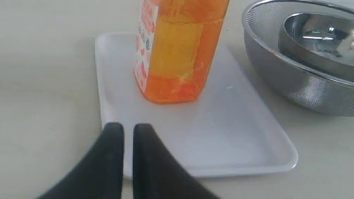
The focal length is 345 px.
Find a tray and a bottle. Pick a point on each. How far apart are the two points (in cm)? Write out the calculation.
Tray: at (227, 133), depth: about 37.7 cm
Bottle: at (188, 12), depth: about 34.3 cm
Difference in the image plane: about 13.5 cm
Depth difference = 37.7 - 34.3 = 3.4 cm
Distance = sqrt(difference in the image plane^2 + depth difference^2) = sqrt(13.5^2 + 3.4^2) = 13.9 cm
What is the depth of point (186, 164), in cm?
33.7
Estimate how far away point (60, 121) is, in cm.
36.9
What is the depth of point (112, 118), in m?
0.38
